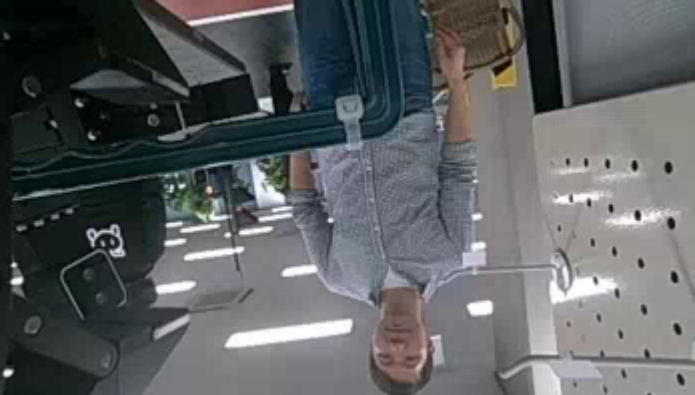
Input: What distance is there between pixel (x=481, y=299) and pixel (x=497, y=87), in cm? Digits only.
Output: 268.5
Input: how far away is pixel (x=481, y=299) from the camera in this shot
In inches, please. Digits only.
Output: 165.8
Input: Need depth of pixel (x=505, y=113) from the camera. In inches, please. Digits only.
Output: 84.6
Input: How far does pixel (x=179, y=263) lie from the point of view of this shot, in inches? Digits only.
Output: 252.1
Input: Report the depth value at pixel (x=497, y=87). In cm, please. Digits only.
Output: 211.1
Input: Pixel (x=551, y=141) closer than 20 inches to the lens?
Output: yes
